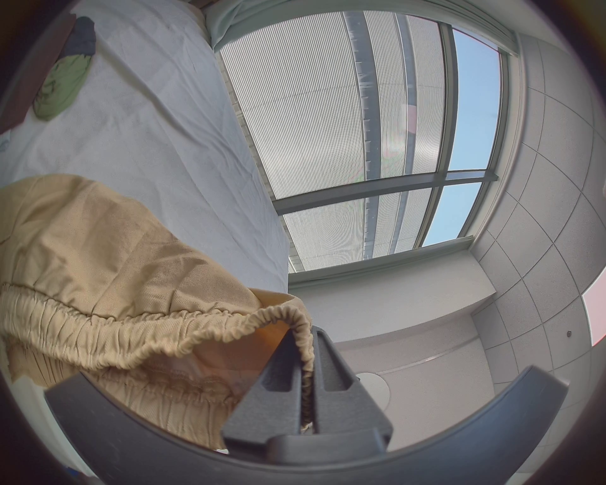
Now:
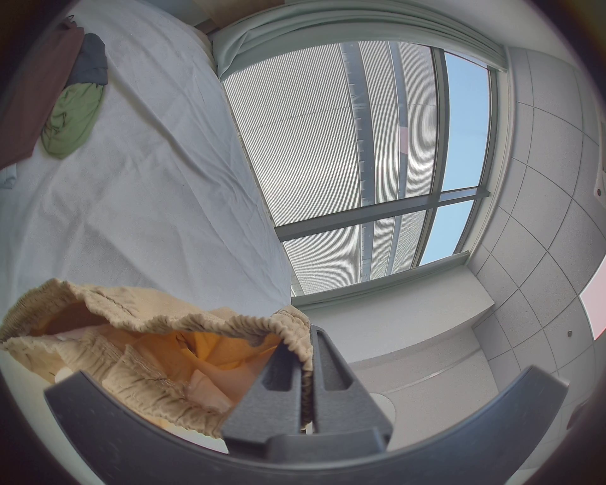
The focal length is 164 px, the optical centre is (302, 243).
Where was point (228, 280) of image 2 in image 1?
[214, 244]
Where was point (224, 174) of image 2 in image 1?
[214, 139]
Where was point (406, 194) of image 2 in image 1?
[412, 172]
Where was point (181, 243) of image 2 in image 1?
[160, 200]
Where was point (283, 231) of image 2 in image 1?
[283, 204]
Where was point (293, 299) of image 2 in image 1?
[290, 275]
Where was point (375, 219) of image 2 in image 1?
[379, 194]
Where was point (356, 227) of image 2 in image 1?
[358, 202]
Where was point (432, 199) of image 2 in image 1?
[438, 177]
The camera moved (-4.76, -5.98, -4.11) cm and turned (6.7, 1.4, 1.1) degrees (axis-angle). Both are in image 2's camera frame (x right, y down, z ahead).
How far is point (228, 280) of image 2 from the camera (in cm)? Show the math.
Match in image 1: (214, 244)
Lens distortion: too large to triangulate
Depth ≈ 53.3 cm
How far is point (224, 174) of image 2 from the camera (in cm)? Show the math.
Match in image 1: (214, 139)
Lens distortion: too large to triangulate
Depth ≈ 64.1 cm
